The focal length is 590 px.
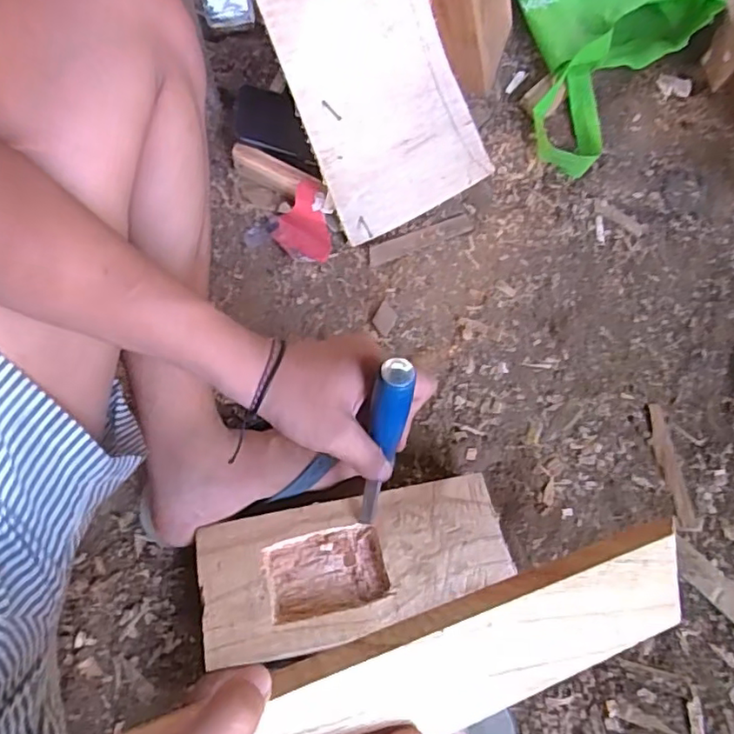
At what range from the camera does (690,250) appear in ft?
2.325

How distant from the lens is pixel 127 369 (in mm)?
469

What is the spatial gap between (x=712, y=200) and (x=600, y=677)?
1.849 ft

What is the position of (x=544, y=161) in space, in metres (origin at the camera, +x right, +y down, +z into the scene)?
(0.226, -0.261, 0.754)

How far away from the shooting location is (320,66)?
1.648ft

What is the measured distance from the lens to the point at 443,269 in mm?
692

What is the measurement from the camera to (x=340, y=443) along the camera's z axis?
357 millimetres

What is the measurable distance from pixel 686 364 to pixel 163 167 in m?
0.572

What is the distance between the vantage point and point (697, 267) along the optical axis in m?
0.701

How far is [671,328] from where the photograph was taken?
674 mm

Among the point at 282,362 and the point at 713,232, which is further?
the point at 713,232

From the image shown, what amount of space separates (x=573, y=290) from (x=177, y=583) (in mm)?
527

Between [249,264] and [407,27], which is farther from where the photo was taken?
[249,264]

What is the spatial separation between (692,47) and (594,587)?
801 millimetres

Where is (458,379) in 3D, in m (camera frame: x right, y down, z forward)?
(0.100, 0.014, 0.645)

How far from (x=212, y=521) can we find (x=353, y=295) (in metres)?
0.295

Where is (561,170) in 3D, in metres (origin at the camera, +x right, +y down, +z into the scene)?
(0.244, -0.246, 0.746)

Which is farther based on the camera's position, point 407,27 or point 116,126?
point 407,27

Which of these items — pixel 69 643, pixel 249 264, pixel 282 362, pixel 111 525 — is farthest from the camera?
pixel 249 264

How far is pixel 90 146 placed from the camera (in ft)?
1.185

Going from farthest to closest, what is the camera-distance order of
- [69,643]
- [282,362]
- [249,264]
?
[249,264] > [69,643] > [282,362]

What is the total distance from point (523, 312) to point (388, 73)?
292 millimetres

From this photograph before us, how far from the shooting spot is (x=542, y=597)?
32.0 centimetres
